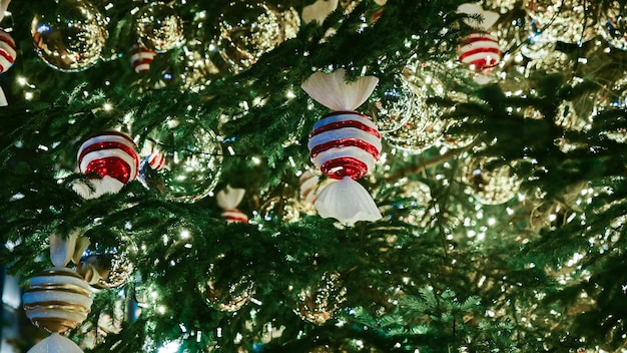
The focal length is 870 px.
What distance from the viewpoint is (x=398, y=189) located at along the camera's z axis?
4434 millimetres

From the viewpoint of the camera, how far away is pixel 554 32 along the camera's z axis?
3.69 metres

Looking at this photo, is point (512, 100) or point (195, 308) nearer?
point (512, 100)

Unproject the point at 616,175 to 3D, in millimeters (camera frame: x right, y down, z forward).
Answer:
(885, -1, 2537)

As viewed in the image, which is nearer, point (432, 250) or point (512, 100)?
point (512, 100)

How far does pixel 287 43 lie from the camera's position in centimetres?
275

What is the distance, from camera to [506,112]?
7.91 feet

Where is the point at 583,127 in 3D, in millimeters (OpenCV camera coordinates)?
(887, -160, 2854)

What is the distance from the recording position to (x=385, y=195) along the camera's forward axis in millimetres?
4070

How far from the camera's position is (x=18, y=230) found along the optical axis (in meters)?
2.75

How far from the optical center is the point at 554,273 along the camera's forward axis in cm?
429

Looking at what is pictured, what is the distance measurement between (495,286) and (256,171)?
8.14 ft

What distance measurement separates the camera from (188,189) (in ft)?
8.93

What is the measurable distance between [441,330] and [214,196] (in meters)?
2.25

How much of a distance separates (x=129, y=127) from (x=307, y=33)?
28.7 inches

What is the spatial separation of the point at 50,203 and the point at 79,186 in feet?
0.76

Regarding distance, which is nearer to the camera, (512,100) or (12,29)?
(512,100)

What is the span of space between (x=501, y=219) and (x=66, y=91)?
2914 millimetres

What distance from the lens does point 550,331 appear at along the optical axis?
336cm

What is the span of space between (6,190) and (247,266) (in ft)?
2.81

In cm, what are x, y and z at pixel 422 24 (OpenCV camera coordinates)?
(34, -47, 272)

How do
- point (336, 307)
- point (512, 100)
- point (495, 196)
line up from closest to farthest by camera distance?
point (512, 100) → point (336, 307) → point (495, 196)

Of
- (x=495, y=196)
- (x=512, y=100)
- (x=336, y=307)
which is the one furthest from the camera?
(x=495, y=196)
